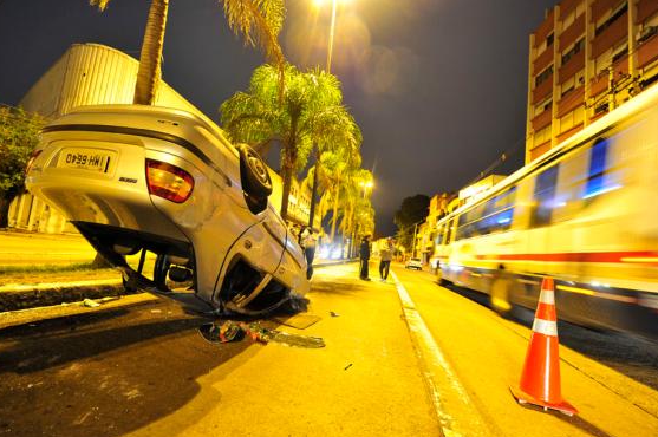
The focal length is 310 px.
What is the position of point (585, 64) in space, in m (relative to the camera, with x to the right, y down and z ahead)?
(18.41, -11.11, 23.77)

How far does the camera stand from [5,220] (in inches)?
685

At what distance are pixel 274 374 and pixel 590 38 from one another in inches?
1240

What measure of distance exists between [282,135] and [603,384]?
403 inches

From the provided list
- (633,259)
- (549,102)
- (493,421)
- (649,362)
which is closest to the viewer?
(493,421)

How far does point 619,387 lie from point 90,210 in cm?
500

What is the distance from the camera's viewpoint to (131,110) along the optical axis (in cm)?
218

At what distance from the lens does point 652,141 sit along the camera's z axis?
12.0ft

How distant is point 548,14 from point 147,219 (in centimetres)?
3833

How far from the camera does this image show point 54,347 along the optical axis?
241 cm

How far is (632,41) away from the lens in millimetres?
19702

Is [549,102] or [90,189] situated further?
[549,102]

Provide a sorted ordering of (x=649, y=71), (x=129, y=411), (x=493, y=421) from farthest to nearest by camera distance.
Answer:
(x=649, y=71)
(x=493, y=421)
(x=129, y=411)

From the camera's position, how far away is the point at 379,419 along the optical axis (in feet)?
6.66

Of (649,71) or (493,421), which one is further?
(649,71)

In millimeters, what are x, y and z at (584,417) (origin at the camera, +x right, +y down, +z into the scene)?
(1910, 1497, 2446)

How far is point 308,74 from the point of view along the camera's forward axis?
37.4ft

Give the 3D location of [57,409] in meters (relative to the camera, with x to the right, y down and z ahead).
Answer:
(-1.52, 1.07, 1.68)

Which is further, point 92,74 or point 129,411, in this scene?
point 92,74

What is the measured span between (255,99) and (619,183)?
9.82 metres

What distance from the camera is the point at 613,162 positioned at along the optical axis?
4.20m

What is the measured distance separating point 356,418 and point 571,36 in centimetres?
3414

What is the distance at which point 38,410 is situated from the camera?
5.38ft
